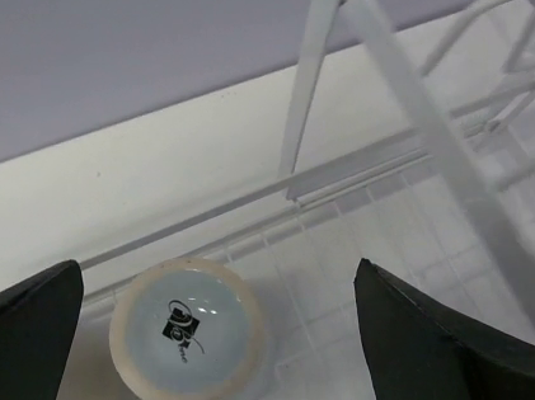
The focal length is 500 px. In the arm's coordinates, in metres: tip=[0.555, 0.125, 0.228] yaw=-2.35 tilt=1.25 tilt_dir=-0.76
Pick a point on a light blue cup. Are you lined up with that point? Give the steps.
Light blue cup: at (188, 339)
Spot straight below the gripper: (229, 318)
Gap right in the image ≈ -0.018 m
Gap up in the image ≈ -0.008 m
Image right, in the arm's axes = (cos(yaw), sin(yaw)) = (cos(-2.35), sin(-2.35)) = (-0.703, -0.711)
Image up, in the arm's axes = (-sin(yaw), cos(yaw)) = (0.711, -0.703)
Move = gap right · image right + gap up · image up = -0.018 · (-0.703, -0.711) + (-0.008) · (0.711, -0.703) = (0.007, 0.018) m
New position = tip + move = (0.555, 0.125) + (0.007, 0.018) = (0.562, 0.143) m
Distance to move = √(0.007² + 0.018²) = 0.019 m
Lined up (within 0.02 m)? 0.019 < 0.02, so yes
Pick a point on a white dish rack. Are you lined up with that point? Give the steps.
White dish rack: at (427, 122)
Spot straight below the gripper: (229, 318)
Gap right in the image ≈ 0.059 m
Gap up in the image ≈ 0.036 m
Image right, in the arm's axes = (cos(yaw), sin(yaw)) = (cos(-2.35), sin(-2.35)) = (-0.703, -0.711)
Image up, in the arm's axes = (-sin(yaw), cos(yaw)) = (0.711, -0.703)
Move = gap right · image right + gap up · image up = 0.059 · (-0.703, -0.711) + 0.036 · (0.711, -0.703) = (-0.016, -0.067) m
New position = tip + move = (0.555, 0.125) + (-0.016, -0.067) = (0.539, 0.058) m
Distance to move = √((-0.016)² + (-0.067)²) = 0.069 m
Lined up (within 0.02 m)? 0.069 ≥ 0.02, so no
